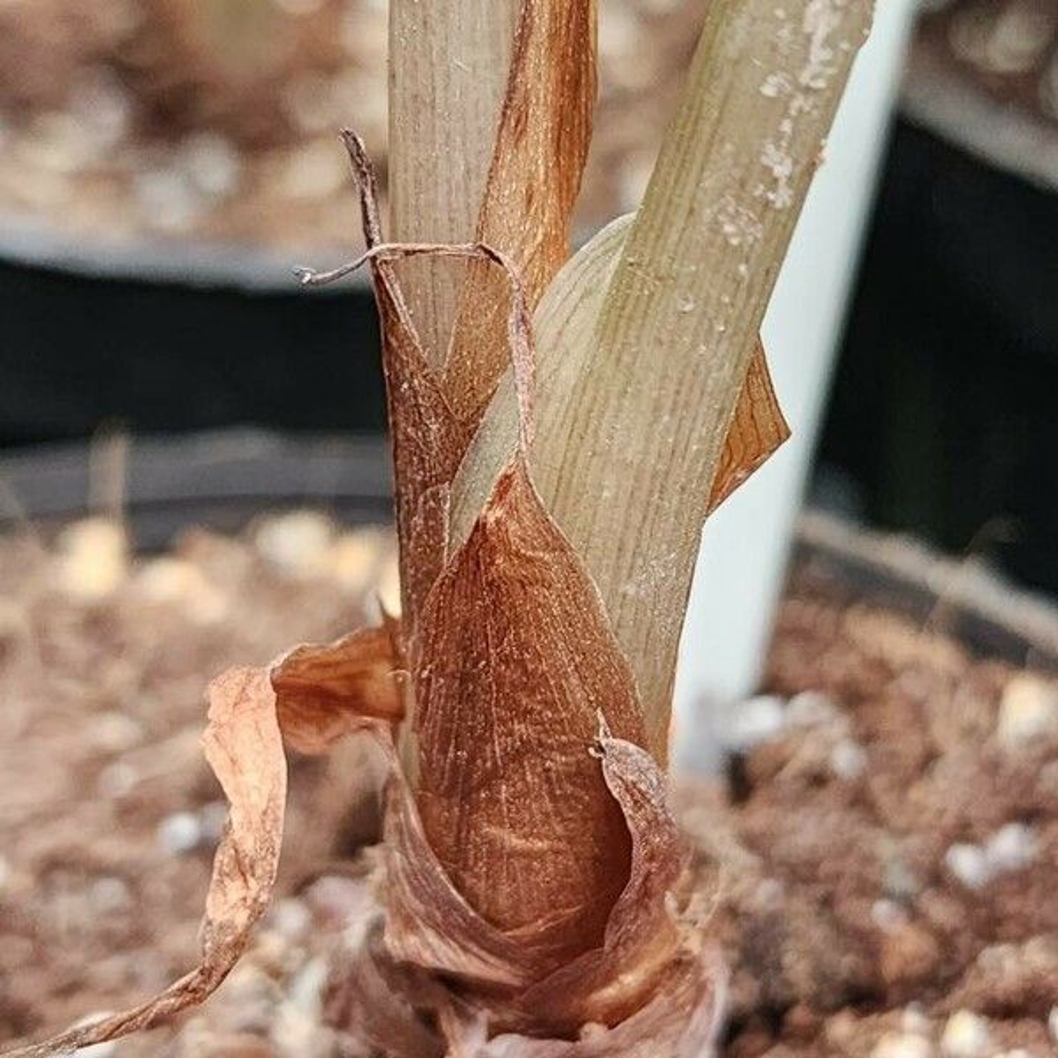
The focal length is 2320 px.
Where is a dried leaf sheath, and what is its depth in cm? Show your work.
Position in the image: (522, 730)
Endpoints: (505, 473), (540, 963)
Apparent span = √((540 - 505)² + (963 - 473)²) = 491 px
Real span ≈ 3.5 cm
Distance from the camera = focal length · real span / apparent span = 2320 · 3.5 / 491 = 16.5 cm
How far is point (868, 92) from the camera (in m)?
0.214
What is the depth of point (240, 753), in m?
0.160
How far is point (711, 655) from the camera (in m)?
0.245
